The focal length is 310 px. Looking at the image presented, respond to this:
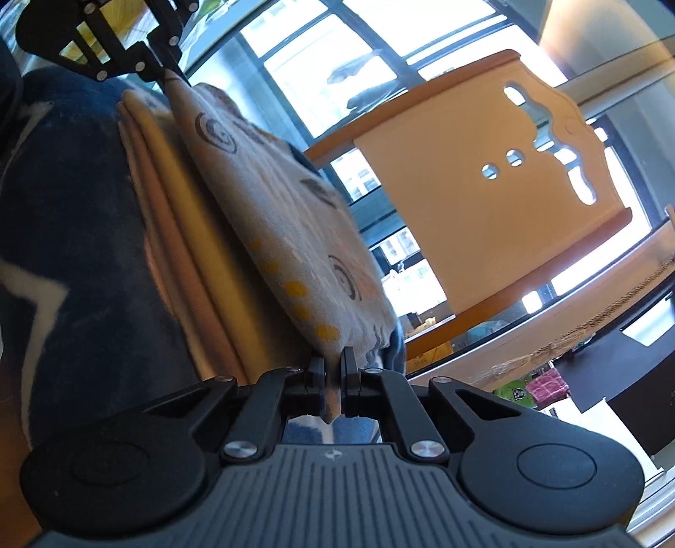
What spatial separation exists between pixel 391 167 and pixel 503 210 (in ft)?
0.605

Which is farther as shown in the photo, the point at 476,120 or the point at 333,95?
the point at 333,95

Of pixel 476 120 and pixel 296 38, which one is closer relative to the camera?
pixel 476 120

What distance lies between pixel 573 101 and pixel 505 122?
0.166 metres

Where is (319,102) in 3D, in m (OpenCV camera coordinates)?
(-0.119, -1.393, 2.062)

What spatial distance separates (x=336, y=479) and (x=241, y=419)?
1.14 inches

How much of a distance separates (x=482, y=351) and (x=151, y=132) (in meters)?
0.603

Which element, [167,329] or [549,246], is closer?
[167,329]

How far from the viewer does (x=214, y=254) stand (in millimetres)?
160

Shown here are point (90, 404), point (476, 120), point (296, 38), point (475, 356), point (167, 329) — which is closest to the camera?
point (90, 404)

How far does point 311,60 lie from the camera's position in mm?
2026

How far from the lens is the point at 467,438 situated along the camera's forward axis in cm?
6.2

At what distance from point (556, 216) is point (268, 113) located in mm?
2425

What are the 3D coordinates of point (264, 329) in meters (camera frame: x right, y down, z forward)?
(-0.035, 0.021, 0.154)

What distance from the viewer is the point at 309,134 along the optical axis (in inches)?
85.48

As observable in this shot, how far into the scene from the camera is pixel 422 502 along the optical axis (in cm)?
4.2

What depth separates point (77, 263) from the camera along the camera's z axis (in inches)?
4.97

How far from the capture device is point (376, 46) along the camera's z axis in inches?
73.30

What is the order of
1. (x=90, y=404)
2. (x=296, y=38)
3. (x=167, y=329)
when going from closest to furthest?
(x=90, y=404), (x=167, y=329), (x=296, y=38)

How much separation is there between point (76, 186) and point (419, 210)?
431mm

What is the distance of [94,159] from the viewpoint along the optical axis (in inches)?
6.09

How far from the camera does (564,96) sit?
360 millimetres

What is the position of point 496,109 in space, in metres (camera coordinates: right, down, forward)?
(0.253, -0.281, 0.390)
